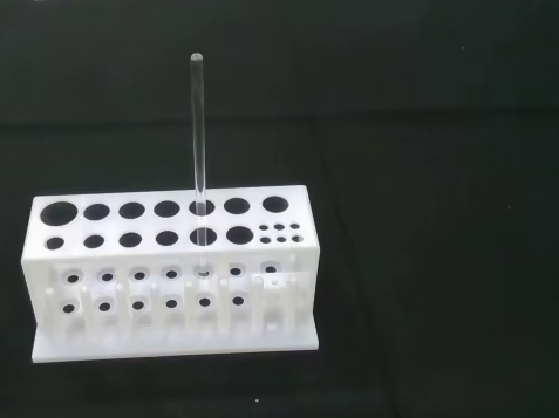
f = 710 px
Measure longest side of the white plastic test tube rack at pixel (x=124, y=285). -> 8.9 in
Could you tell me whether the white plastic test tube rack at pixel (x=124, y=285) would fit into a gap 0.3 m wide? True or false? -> true
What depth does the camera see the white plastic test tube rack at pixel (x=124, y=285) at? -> 22.3 in
